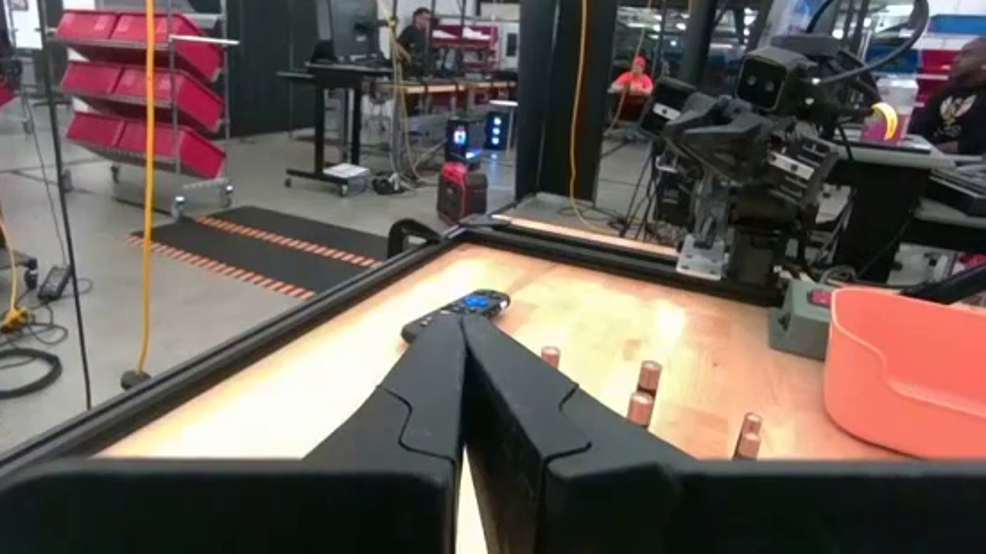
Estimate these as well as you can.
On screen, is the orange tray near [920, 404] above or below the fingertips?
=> below
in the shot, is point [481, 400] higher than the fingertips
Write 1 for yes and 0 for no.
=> 0
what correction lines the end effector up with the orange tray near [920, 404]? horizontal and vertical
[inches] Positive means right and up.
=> (12.4, -6.8)
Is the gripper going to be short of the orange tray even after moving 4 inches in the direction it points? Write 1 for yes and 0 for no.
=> 1
